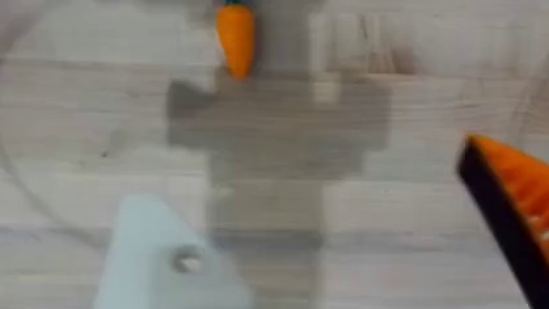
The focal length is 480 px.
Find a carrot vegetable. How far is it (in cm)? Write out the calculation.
Pixel: (235, 18)
Edges: (216, 27), (253, 27)
Span in the image = 253 - 216 = 37 px
Real span ~ 2.8 cm
Distance = focal length * real span / span in the image = 480 * 2.8 / 37 = 36.3 cm
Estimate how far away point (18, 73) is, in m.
0.379
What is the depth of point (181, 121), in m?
0.391
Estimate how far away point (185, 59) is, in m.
0.386
